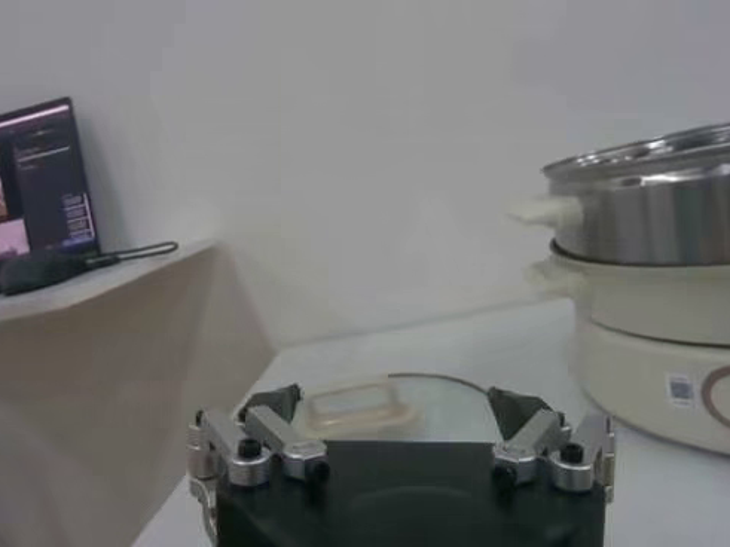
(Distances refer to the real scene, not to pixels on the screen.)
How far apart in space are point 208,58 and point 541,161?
53.0 centimetres

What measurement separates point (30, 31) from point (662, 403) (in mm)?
1006

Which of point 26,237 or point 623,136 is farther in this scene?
point 26,237

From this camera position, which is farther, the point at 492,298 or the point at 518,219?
the point at 492,298

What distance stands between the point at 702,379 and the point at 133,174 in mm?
824

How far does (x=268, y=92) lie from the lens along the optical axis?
2.478ft

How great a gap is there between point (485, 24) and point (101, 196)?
672 millimetres

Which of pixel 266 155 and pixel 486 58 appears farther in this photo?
pixel 266 155

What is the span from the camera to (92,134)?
817 millimetres

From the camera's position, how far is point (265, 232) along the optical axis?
2.626 feet

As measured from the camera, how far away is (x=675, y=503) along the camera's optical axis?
1.053ft

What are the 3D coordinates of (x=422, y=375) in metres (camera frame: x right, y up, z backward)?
(0.071, -0.124, -0.595)

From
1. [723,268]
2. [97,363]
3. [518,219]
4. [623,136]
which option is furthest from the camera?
[97,363]

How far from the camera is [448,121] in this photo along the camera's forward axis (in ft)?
2.364

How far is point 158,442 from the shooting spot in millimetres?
917

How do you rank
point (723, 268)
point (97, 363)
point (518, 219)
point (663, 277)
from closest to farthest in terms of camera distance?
1. point (723, 268)
2. point (663, 277)
3. point (518, 219)
4. point (97, 363)

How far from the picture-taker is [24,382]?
93.8 centimetres

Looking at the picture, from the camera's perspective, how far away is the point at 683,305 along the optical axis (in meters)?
0.323

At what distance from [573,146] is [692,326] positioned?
0.441m

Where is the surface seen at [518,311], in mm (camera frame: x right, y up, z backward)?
(228, -56, -721)

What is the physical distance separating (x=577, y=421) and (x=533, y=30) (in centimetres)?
53.6

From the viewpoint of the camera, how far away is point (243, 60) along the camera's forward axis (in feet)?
2.467

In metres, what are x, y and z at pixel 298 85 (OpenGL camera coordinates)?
(-0.101, 0.285, -0.746)
